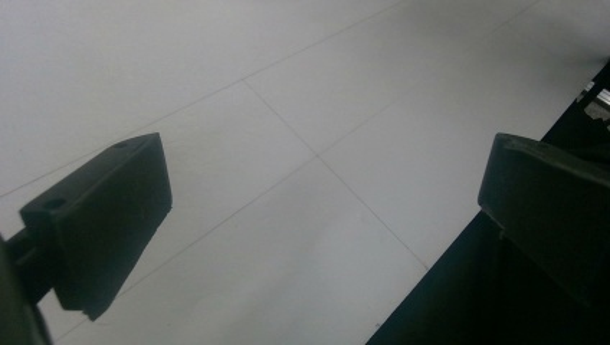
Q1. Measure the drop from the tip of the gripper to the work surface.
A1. ~10.3 cm.

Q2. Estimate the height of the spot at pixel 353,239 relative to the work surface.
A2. ~0.0 cm.

